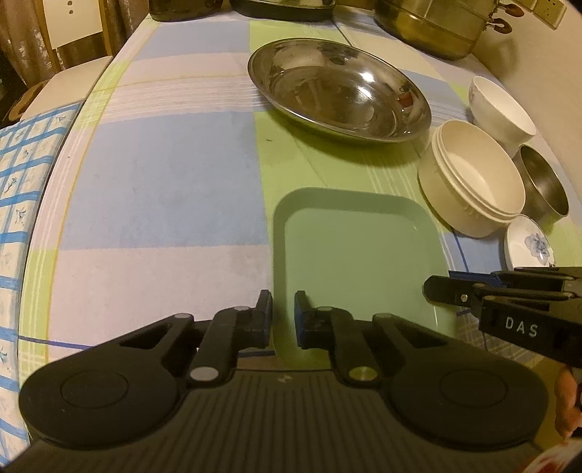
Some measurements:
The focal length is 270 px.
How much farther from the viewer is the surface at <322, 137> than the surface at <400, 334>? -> Approx. 17.4 centimetres.
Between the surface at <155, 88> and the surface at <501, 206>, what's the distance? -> Approx. 42.1 centimetres.
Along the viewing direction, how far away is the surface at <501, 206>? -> Approx. 22.6 centimetres.
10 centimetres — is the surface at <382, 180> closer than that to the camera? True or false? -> False.
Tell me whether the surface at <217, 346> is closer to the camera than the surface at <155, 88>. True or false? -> True.
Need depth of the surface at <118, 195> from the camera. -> Approx. 19.7 centimetres.
